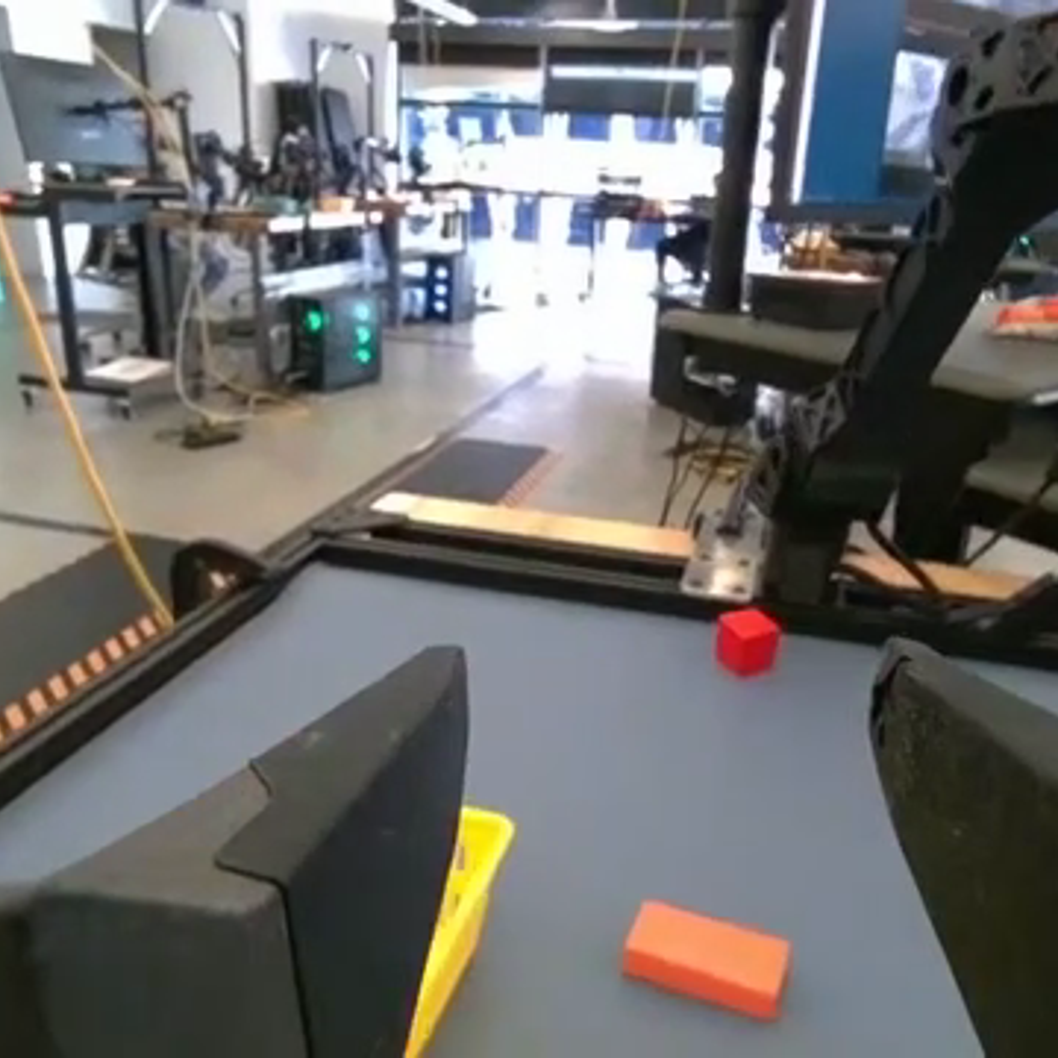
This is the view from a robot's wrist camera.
The true width of the salmon-orange block seen at x=703, y=956 is 31 millimetres.
From one end to the other, the salmon-orange block seen at x=703, y=956 is roughly 63 millimetres.
The actual distance between the red block seen at x=750, y=633 and the salmon-orange block seen at x=703, y=956 is close to 265 millimetres.
From the lens, the red block seen at x=750, y=633 is about 613 millimetres away.
